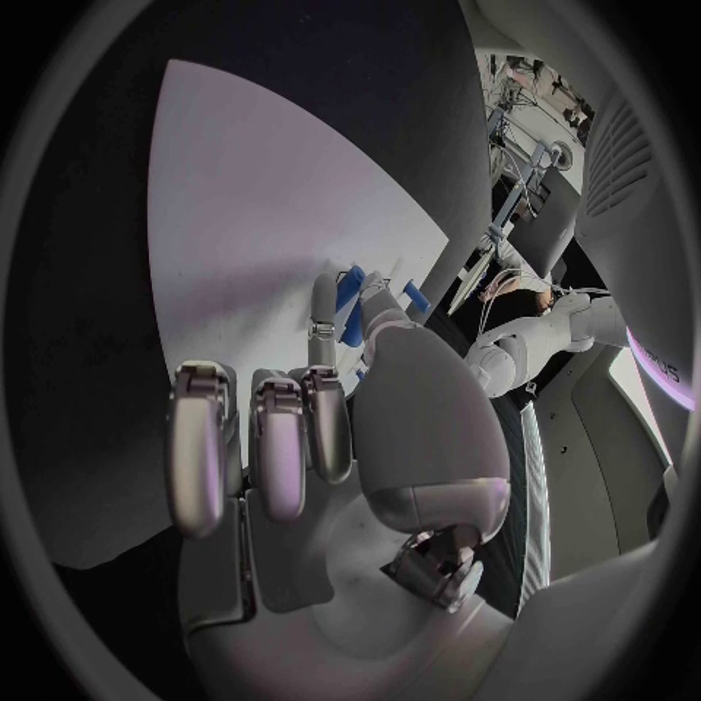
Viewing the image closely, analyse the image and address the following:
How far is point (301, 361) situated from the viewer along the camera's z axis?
209 mm

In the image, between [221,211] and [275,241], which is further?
[275,241]

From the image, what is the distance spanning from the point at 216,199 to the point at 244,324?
2.74 inches

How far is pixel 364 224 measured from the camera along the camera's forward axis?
0.469ft

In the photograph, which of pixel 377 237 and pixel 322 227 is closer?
pixel 322 227

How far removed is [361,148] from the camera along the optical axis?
0.319 ft

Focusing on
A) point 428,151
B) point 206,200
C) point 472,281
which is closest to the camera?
point 206,200

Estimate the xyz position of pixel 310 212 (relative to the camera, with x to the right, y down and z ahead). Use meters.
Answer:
(-0.020, -0.064, 0.105)

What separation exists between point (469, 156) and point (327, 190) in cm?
22.7

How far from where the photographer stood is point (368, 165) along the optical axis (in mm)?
109

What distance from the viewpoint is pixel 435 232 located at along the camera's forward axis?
24.9 cm

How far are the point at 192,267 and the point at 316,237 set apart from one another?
0.076 meters

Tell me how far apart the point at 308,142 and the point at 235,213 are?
0.150ft

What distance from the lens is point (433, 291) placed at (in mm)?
480

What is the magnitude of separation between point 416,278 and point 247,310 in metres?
0.269

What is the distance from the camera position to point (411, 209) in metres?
0.172

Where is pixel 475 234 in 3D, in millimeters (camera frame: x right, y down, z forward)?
(362, -254, 441)

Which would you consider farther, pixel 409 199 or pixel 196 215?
pixel 409 199

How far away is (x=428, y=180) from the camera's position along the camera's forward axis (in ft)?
0.537

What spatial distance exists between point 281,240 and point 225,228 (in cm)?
3.4

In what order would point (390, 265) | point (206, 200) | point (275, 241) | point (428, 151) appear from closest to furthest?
point (206, 200), point (275, 241), point (428, 151), point (390, 265)

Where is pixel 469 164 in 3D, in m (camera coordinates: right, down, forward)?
(0.171, -0.203, 0.192)

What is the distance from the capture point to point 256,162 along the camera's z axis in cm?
6.8
